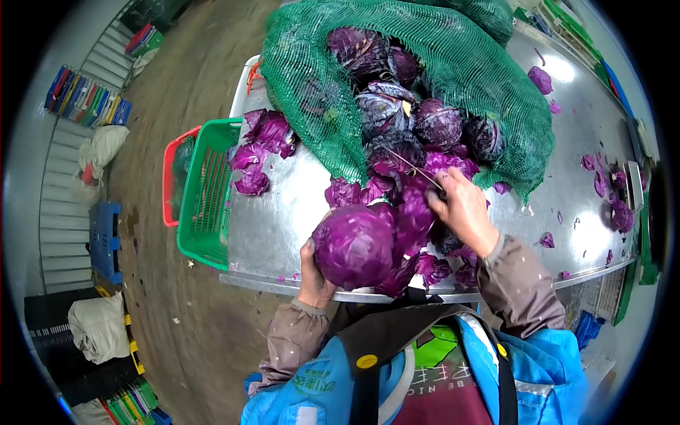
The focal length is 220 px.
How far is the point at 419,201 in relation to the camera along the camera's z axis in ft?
1.07

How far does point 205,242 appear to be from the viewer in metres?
0.90

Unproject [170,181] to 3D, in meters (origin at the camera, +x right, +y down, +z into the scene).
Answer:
(-1.079, -0.241, 1.125)

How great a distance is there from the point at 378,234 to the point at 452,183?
12.2 cm

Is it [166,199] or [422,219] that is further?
[166,199]

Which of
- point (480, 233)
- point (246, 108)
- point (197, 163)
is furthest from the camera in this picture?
point (197, 163)

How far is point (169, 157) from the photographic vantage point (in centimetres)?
109.6

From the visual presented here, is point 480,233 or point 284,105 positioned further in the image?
point 284,105

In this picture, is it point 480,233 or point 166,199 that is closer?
point 480,233

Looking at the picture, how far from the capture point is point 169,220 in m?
1.12

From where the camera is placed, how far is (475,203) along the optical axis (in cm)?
24.4

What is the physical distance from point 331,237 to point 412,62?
40.3 centimetres

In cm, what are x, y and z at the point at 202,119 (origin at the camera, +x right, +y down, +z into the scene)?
(-105.9, -79.8, 139.7)

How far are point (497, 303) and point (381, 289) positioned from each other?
22.7cm

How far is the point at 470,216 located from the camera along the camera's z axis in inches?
9.53

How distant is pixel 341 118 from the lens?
0.37 metres

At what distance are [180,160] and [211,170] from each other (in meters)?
0.43

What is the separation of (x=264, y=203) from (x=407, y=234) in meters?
0.32

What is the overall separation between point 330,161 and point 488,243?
0.32 m

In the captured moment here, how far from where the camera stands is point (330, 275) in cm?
27.7

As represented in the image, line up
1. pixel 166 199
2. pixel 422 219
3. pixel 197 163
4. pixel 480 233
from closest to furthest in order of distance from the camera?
pixel 480 233, pixel 422 219, pixel 197 163, pixel 166 199

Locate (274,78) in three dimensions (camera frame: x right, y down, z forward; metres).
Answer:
(-0.107, -0.251, 0.324)

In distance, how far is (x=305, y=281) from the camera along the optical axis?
0.32 meters
